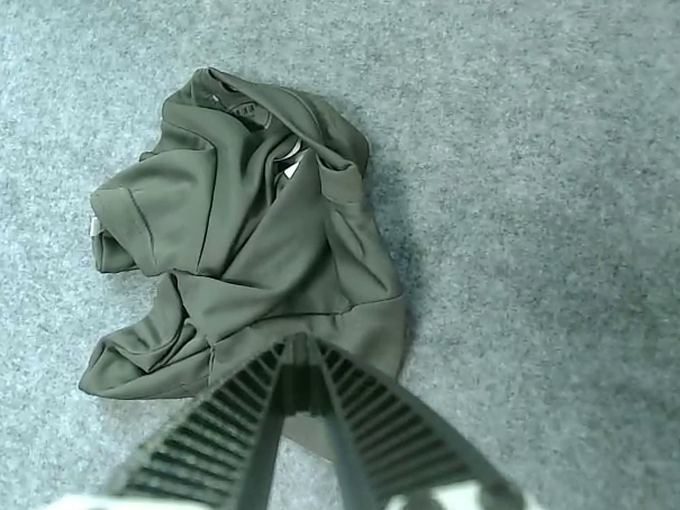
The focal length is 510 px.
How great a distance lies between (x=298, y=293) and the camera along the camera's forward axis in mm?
299

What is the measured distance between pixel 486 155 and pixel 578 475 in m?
0.187

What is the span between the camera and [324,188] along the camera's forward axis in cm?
27.8

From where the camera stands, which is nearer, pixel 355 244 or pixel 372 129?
pixel 355 244

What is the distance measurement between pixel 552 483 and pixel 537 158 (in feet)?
0.602

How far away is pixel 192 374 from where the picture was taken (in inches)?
11.66

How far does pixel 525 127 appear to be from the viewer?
0.310 m

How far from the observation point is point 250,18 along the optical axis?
35.4 centimetres

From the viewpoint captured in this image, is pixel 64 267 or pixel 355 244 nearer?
pixel 355 244

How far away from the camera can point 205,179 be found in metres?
0.302

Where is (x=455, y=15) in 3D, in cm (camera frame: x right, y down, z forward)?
(7.5, -15.5, 33.2)

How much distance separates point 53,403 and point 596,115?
0.382m

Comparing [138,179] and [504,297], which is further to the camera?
[138,179]

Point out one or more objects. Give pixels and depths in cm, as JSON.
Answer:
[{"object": "crumpled olive shirt", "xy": [250, 238], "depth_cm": 28.8}]

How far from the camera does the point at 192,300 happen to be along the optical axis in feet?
0.960

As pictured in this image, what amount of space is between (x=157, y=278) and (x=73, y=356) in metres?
0.075

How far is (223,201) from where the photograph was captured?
0.291 metres

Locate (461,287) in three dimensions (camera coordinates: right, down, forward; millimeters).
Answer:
(71, 19, 298)
